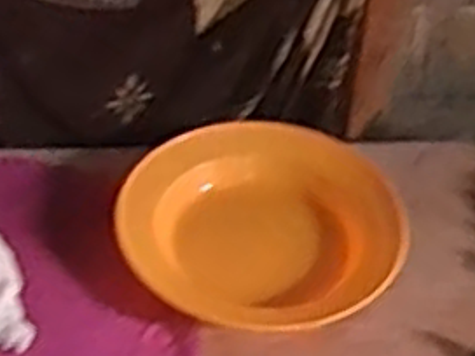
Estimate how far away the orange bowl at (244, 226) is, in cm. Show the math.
Edges: (113, 226), (409, 226)
True size ≈ 24.2 cm
Apparent size = 409 − 113 = 296 px
Focal length ≈ 1030 px
Distance from the camera = focal length × true size / apparent size = 1030 × 24.2 / 296 = 84.2 cm
